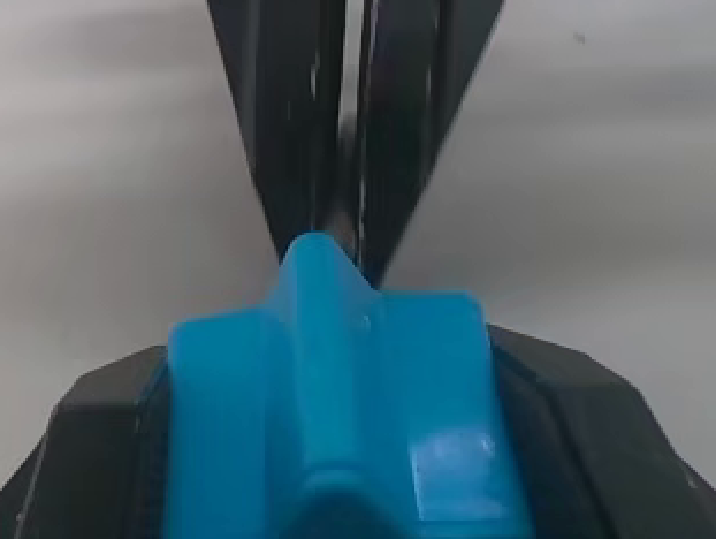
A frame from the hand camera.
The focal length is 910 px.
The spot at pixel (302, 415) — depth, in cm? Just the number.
7.3
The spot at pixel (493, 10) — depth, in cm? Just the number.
10.5
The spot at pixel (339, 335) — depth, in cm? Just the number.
8.0
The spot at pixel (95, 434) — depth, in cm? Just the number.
7.1
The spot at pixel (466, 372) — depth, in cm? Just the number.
8.5
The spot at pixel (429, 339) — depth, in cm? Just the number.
8.7
